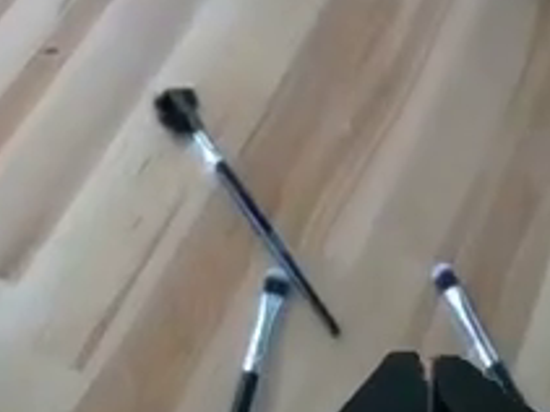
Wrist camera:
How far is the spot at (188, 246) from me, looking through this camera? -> Roughly 40.1 centimetres from the viewpoint.
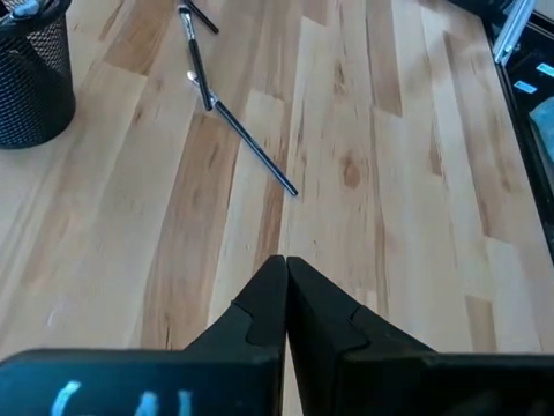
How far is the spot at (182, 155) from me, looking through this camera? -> Roughly 28.7 centimetres from the viewpoint.
